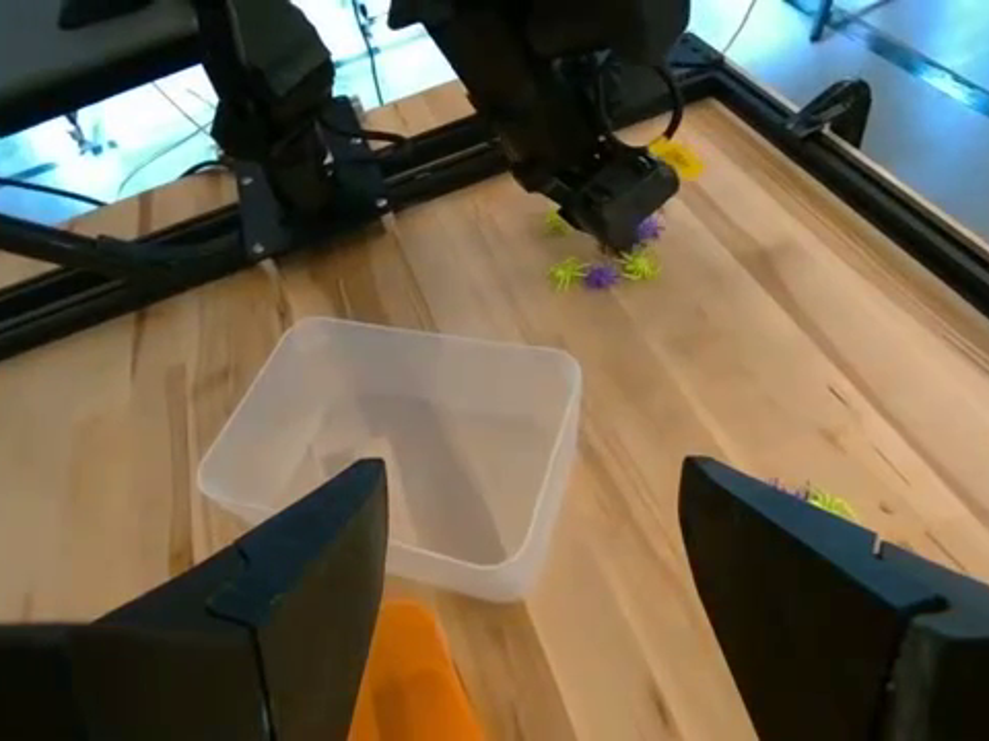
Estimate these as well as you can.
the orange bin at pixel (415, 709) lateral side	left
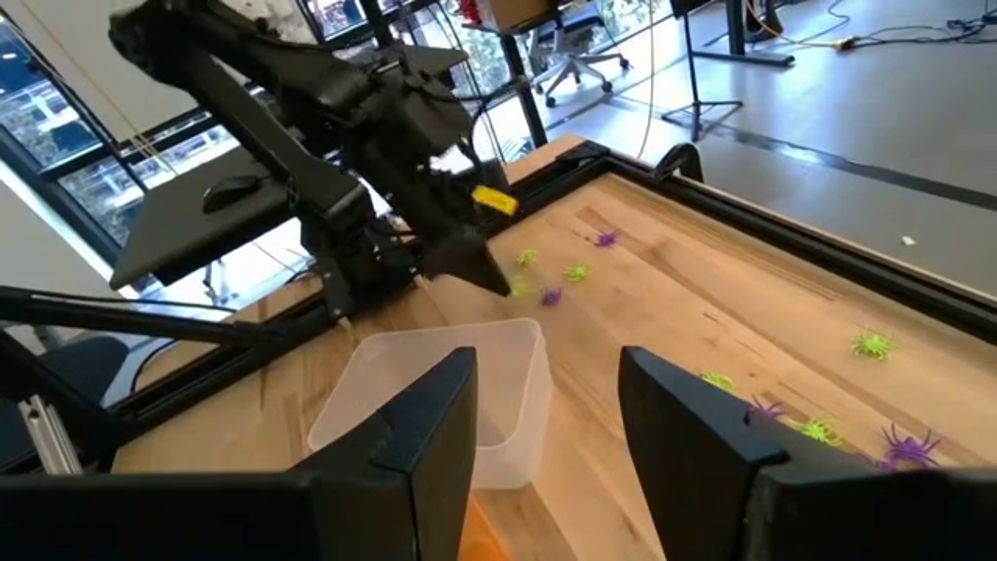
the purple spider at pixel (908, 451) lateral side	right
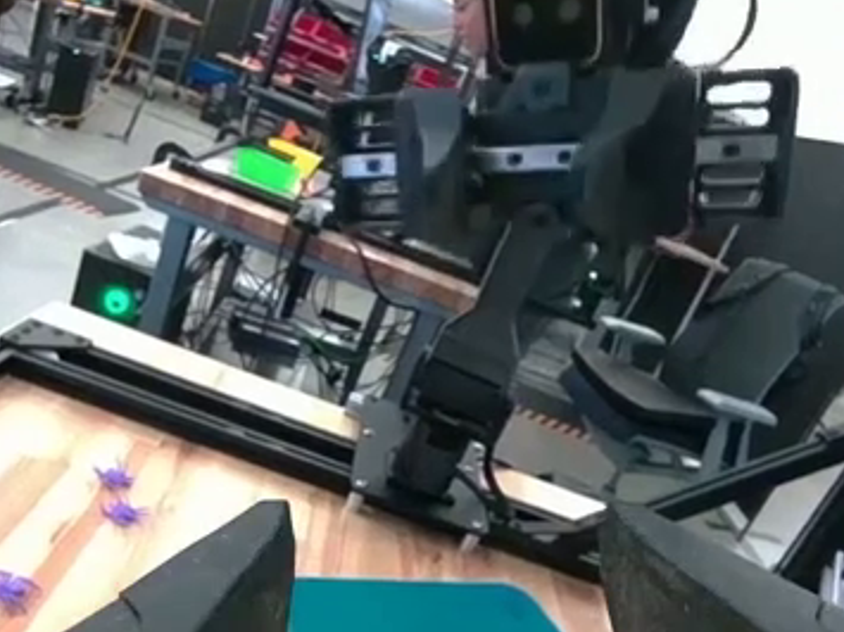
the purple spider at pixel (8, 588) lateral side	left
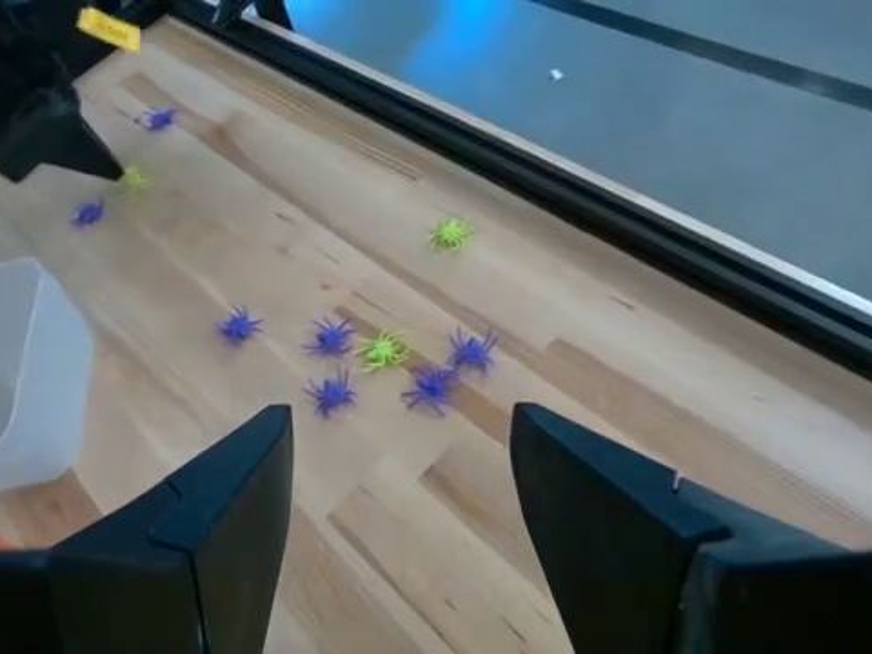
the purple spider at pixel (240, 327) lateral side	left
